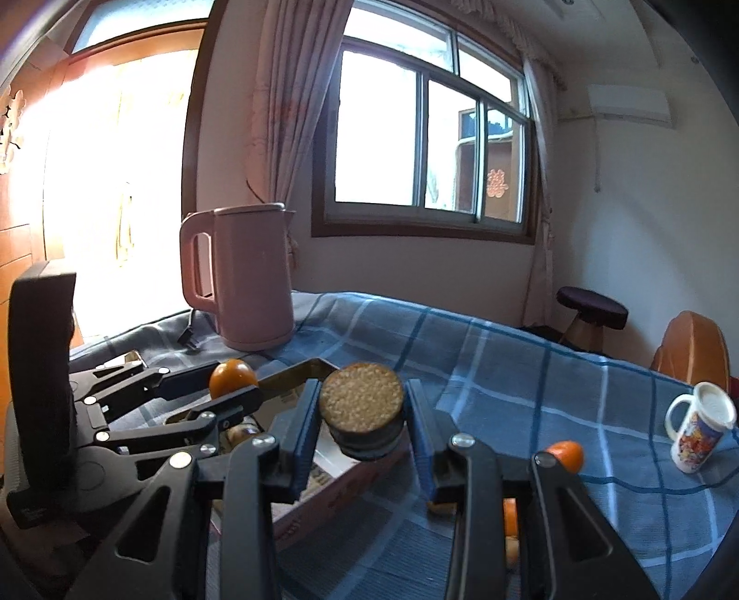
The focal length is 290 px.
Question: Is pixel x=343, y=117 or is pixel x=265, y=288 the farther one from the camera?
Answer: Pixel x=343, y=117.

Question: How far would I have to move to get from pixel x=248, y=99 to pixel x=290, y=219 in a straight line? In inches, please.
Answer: Approximately 33.8 in.

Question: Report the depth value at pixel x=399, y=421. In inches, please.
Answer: Approximately 3.9 in.

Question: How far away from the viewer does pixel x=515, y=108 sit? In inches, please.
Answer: Approximately 59.2 in.

